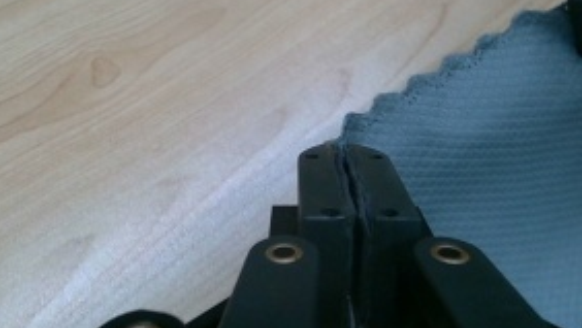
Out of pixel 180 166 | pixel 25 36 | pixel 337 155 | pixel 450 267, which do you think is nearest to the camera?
pixel 450 267

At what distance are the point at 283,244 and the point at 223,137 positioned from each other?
10.2 cm

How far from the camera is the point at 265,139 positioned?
17.1cm

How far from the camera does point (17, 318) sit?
0.453 ft

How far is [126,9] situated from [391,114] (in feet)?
0.45

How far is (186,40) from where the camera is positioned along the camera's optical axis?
0.623 ft

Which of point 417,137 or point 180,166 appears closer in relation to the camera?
point 417,137

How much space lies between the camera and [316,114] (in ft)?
0.58

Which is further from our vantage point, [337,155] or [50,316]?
[50,316]

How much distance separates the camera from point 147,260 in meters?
0.15

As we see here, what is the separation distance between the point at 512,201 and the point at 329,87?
82mm

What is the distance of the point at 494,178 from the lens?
136 mm

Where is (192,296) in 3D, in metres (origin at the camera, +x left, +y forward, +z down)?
(0.031, 0.145, 0.042)

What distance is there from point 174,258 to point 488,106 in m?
0.11

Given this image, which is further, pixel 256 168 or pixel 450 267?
pixel 256 168

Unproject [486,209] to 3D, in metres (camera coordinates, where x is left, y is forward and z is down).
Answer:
(-0.060, 0.137, 0.014)

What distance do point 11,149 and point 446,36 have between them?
0.18 m

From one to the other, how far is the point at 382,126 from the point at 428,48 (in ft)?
0.33

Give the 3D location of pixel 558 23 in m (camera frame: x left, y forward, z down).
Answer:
(-0.073, 0.120, -0.038)

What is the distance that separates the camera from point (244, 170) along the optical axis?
16.5cm

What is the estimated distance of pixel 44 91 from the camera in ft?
0.57

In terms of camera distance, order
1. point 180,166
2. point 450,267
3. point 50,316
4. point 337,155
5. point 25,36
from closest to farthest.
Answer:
point 450,267
point 337,155
point 50,316
point 180,166
point 25,36

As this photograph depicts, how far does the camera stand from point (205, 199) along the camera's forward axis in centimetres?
15.9
